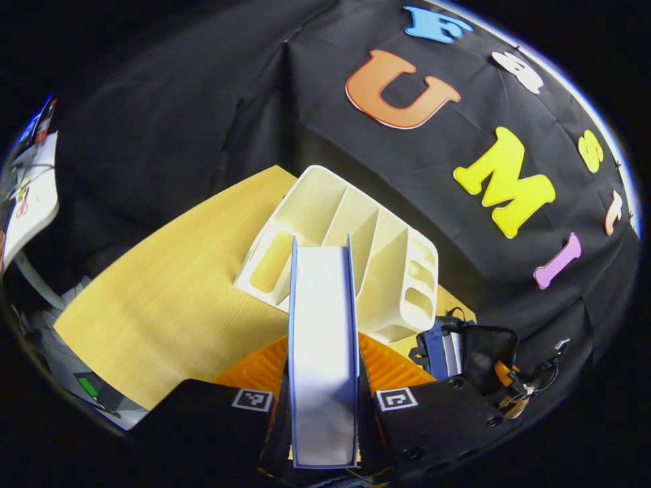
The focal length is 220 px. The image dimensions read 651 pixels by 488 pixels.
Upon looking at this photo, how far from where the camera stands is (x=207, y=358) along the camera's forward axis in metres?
0.205

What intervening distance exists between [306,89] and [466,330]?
967 mm

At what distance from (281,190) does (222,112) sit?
1.298ft

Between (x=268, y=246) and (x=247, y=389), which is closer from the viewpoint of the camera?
(x=247, y=389)

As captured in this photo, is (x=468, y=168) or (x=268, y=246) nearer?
(x=268, y=246)

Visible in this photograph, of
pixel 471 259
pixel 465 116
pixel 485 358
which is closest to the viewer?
pixel 485 358

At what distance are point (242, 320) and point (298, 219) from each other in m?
0.264

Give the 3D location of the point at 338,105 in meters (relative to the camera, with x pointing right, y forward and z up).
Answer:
(0.039, 0.518, 0.473)

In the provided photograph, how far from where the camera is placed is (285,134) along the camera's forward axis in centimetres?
61.1

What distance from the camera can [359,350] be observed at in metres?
0.102

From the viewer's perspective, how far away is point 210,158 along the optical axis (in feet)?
2.137

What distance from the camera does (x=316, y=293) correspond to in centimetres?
12.4

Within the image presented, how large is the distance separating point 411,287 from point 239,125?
0.765 m

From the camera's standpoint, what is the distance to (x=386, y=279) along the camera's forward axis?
393 mm

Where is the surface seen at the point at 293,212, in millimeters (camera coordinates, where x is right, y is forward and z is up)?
(-67, 441, 75)

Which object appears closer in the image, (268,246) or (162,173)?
(268,246)

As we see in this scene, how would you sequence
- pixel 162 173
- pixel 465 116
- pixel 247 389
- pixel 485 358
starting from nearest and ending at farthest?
pixel 247 389
pixel 485 358
pixel 465 116
pixel 162 173

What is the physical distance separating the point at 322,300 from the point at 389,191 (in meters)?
0.587

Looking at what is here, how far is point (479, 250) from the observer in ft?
2.057

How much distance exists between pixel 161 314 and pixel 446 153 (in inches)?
30.63

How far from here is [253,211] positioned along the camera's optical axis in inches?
17.22

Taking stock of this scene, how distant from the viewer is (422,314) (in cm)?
34.1

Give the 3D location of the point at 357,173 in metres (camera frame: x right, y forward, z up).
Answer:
(0.099, 0.623, 0.245)
